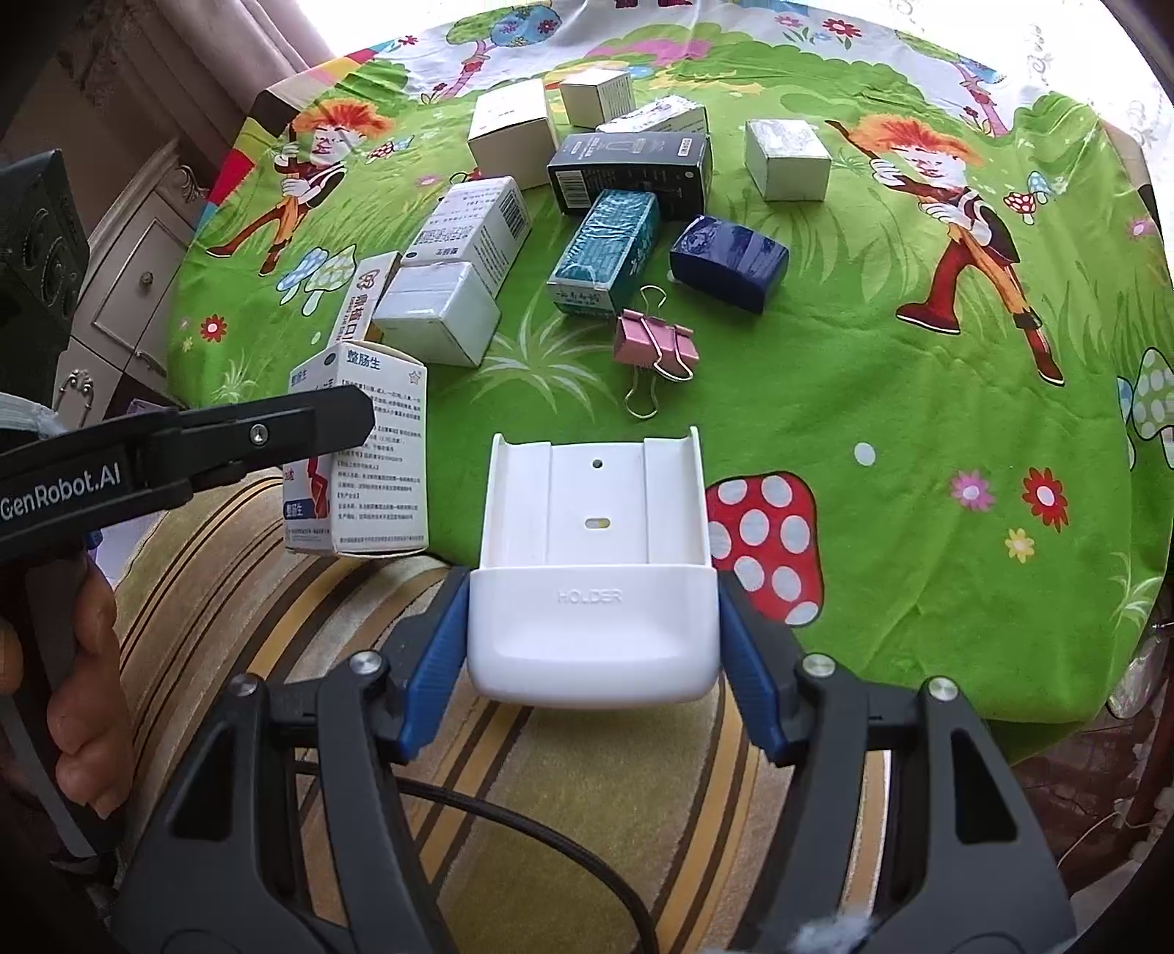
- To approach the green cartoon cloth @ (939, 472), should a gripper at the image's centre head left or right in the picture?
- right
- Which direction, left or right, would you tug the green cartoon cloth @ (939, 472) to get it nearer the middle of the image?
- left
